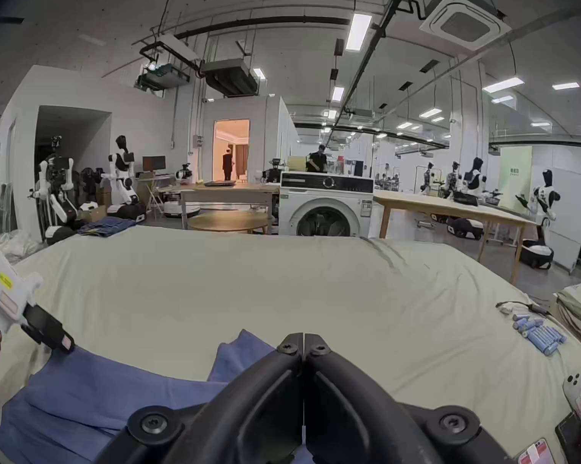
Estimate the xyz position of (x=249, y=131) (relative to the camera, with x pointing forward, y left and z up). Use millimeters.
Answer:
(5794, 1222, 2919)

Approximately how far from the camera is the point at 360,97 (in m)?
7.607

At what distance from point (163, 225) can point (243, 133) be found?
13.713ft

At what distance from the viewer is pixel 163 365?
256 mm

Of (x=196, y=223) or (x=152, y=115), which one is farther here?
(x=152, y=115)

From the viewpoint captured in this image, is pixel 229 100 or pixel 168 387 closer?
pixel 168 387

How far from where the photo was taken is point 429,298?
456 mm

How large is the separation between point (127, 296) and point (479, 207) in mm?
2431

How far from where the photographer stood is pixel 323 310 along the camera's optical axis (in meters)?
0.429

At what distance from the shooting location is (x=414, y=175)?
6417 millimetres

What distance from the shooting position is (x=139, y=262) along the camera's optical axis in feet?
1.964

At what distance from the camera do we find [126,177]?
9.784 feet

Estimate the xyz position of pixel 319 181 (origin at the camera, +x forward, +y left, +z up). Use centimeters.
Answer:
(127.2, -17.4, 30.3)

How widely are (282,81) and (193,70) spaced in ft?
13.480

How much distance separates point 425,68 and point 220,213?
8.390 m

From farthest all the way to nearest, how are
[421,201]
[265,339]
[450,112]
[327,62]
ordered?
[327,62] > [450,112] > [421,201] > [265,339]

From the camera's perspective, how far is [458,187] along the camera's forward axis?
12.738 feet
